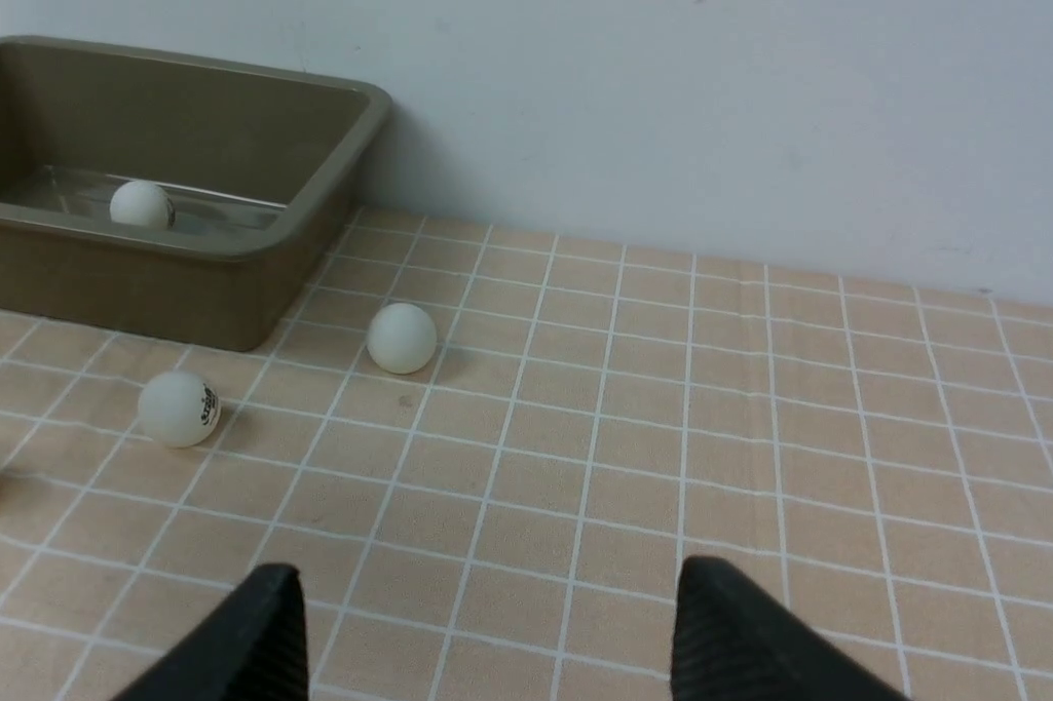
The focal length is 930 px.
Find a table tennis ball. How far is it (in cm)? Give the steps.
Position in the image: (179, 401)
Endpoints: (138, 409), (219, 409)
Apparent size = 219 - 138 = 81 px
Physical size: about 3.9 cm
Depth = focal length * physical size / apparent size = 930 * 3.9 / 81 = 44.8 cm
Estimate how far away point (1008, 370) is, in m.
0.557
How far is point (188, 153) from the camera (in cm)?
66.9
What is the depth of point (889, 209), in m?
0.597
